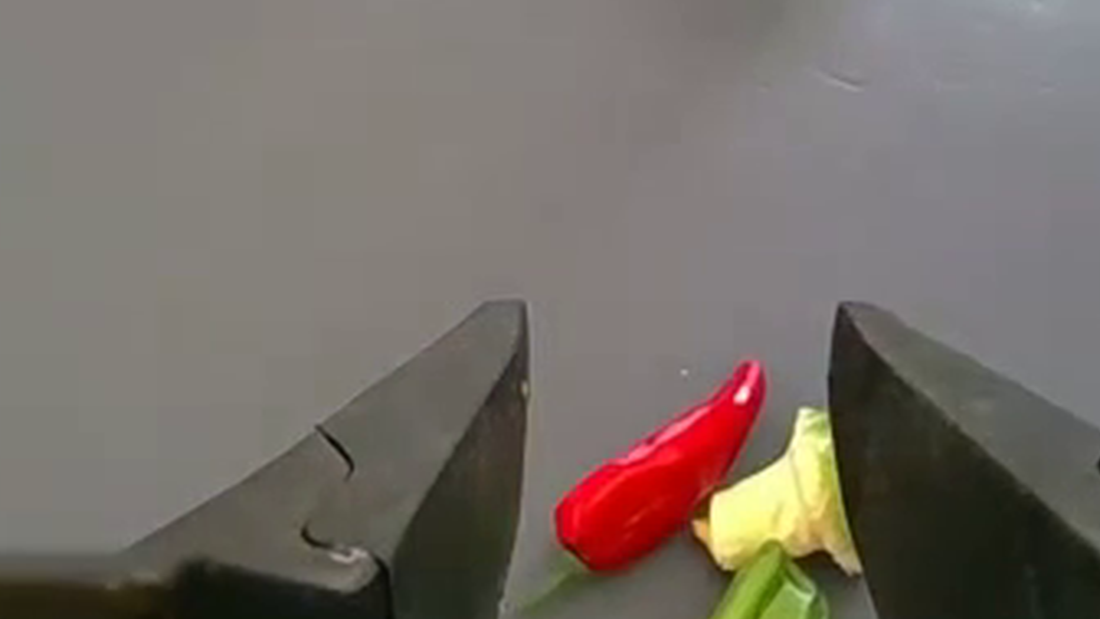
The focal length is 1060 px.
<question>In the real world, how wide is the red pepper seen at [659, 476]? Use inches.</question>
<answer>0.6 inches</answer>
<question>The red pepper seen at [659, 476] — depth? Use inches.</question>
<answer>7.3 inches</answer>
